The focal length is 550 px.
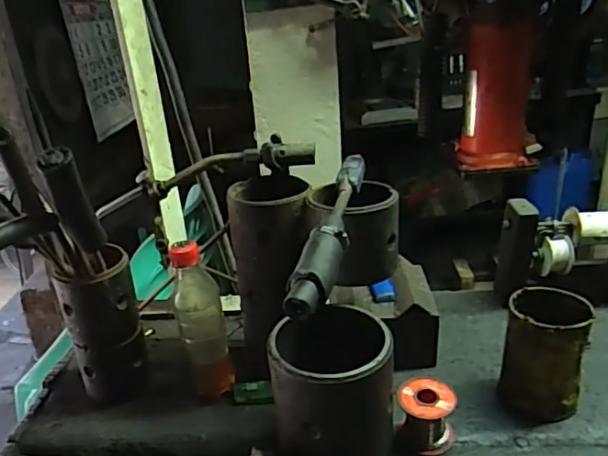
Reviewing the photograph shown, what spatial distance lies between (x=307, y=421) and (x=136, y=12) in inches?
18.76

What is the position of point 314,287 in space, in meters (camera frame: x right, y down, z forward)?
(0.007, 0.041, 0.368)

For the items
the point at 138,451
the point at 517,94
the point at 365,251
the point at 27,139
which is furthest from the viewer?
the point at 27,139

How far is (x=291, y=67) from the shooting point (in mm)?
818

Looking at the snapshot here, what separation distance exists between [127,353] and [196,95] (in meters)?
2.16

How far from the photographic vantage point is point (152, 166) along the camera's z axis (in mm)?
671

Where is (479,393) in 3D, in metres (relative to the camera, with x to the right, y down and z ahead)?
(0.192, 0.182, 0.606)

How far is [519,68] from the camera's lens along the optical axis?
95.1cm

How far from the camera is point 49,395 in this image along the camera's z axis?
636 millimetres

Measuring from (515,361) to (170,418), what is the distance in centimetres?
37.5

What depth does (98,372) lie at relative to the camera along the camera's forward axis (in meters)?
0.59

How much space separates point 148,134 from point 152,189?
0.230 feet

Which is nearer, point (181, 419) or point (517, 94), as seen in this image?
point (181, 419)

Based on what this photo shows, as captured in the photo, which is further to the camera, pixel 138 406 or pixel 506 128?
pixel 506 128

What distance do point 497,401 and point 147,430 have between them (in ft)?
1.25

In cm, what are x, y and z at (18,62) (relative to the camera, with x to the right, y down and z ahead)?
(-97.0, -56.1, 182.6)

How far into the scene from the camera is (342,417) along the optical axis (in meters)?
0.46

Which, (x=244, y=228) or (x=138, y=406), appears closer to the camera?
(x=244, y=228)

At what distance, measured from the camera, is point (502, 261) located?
2.456ft

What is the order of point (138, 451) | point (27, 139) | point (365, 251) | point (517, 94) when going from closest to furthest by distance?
point (365, 251) → point (138, 451) → point (517, 94) → point (27, 139)

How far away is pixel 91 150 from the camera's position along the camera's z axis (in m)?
2.32

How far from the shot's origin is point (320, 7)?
0.78m

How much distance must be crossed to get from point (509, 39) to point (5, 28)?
1.61m
